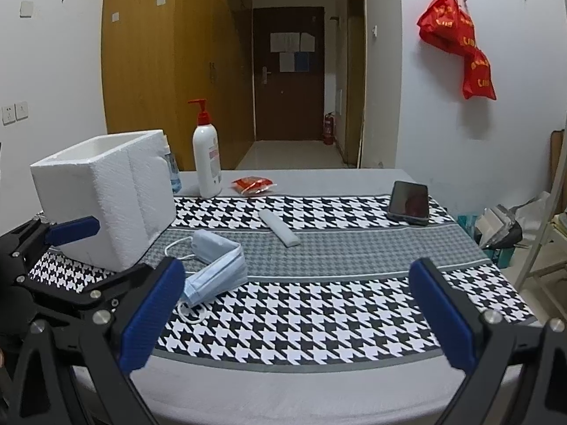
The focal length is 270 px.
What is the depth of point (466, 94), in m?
1.223
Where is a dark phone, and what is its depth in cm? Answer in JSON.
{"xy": [409, 202], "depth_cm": 48.3}
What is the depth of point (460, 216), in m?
1.559
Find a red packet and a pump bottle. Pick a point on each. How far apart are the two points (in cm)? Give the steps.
Red packet: pixel (253, 184), depth ≈ 54.1 cm
Pump bottle: pixel (206, 157), depth ≈ 50.8 cm
Gap in the image plane ≈ 10.3 cm
Depth gap = 54.1 - 50.8 = 3.3 cm
Straight-line distance = √(gap in the image plane² + depth gap²) = √(10.3² + 3.3²) = 10.8 cm
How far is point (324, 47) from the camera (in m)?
3.607
